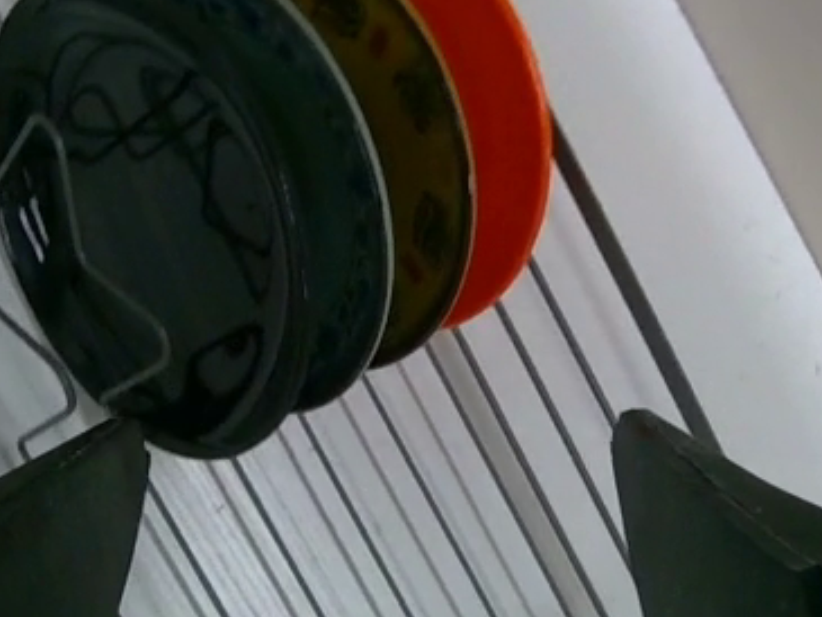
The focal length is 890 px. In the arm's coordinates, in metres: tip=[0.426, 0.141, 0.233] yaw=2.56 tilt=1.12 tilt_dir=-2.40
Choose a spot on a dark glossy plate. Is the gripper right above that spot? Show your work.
Dark glossy plate: pixel (147, 224)
Going straight down, the gripper lands at: (188, 465)
Gap right in the image ~ -0.020 m
Gap up in the image ~ 0.069 m
Image right, in the arm's axes = (cos(yaw), sin(yaw)) = (cos(2.56), sin(2.56)) = (-0.836, 0.549)
Image up, in the arm's axes = (-sin(yaw), cos(yaw)) = (-0.549, -0.836)
Move = gap right * image right + gap up * image up = -0.020 * (-0.836, 0.549) + 0.069 * (-0.549, -0.836) = (-0.021, -0.069) m
Goal = tip + move = (0.426, 0.141) + (-0.021, -0.069) = (0.405, 0.072) m
Distance to move = sqrt((-0.021)**2 + (-0.069)**2) = 0.072 m
Lined up (within 0.02 m)? 0.072 >= 0.02, so no
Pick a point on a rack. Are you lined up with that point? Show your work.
Rack: pixel (377, 613)
Going straight down, the gripper lands at: (188, 465)
Gap right in the image ~ 0.091 m
Gap up in the image ~ -0.057 m
Image right, in the arm's axes = (cos(yaw), sin(yaw)) = (cos(2.56), sin(2.56)) = (-0.836, 0.549)
Image up, in the arm's axes = (-sin(yaw), cos(yaw)) = (-0.549, -0.836)
Move = gap right * image right + gap up * image up = 0.091 * (-0.836, 0.549) + (-0.057) * (-0.549, -0.836) = (-0.045, 0.098) m
Goal = tip + move = (0.426, 0.141) + (-0.045, 0.098) = (0.381, 0.239) m
Distance to move = sqrt((-0.045)**2 + 0.098**2) = 0.108 m
Lined up (within 0.02 m)? 0.108 >= 0.02, so no
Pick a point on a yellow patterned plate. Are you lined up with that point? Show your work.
Yellow patterned plate: pixel (372, 32)
Going straight down, the gripper lands at: (188, 465)
Gap right in the image ~ 0.036 m
Gap up in the image ~ 0.124 m
Image right, in the arm's axes = (cos(yaw), sin(yaw)) = (cos(2.56), sin(2.56)) = (-0.836, 0.549)
Image up, in the arm's axes = (-sin(yaw), cos(yaw)) = (-0.549, -0.836)
Move = gap right * image right + gap up * image up = 0.036 * (-0.836, 0.549) + 0.124 * (-0.549, -0.836) = (-0.098, -0.084) m
Goal = tip + move = (0.426, 0.141) + (-0.098, -0.084) = (0.328, 0.057) m
Distance to move = sqrt((-0.098)**2 + (-0.084)**2) = 0.129 m
Lined up (within 0.02 m)? 0.129 >= 0.02, so no
